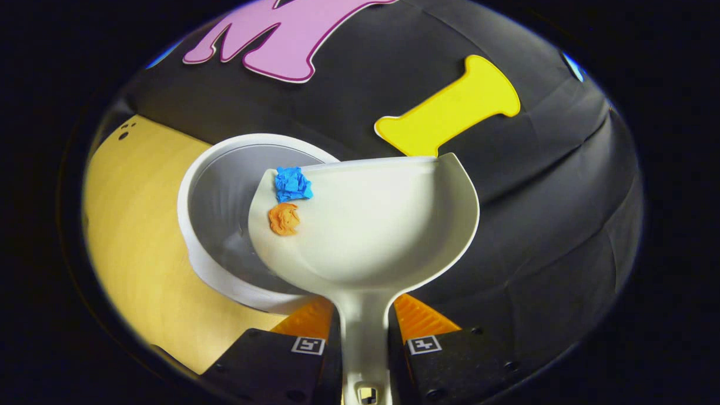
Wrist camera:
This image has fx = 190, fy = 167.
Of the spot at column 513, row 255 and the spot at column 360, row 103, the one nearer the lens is the spot at column 360, row 103.
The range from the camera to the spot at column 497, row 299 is 49.5 centimeters.
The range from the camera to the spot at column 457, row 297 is 56.3 centimeters.
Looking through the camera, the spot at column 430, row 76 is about 21.7 centimeters away.
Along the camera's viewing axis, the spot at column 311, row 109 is 28.7 centimeters out.
